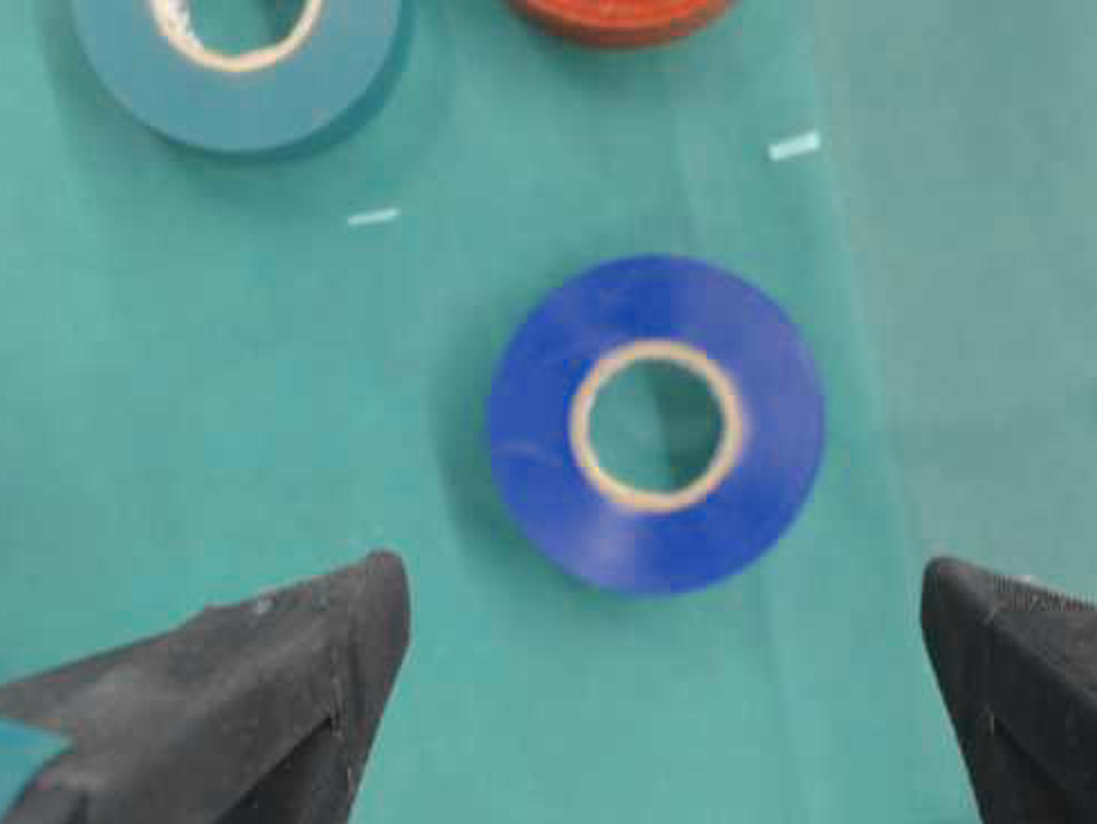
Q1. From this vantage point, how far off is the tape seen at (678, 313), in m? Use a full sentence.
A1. The tape seen at (678, 313) sits 0.318m from the camera.

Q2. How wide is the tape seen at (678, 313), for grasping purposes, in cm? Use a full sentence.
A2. The real-world width of the tape seen at (678, 313) is close to 7.5cm.

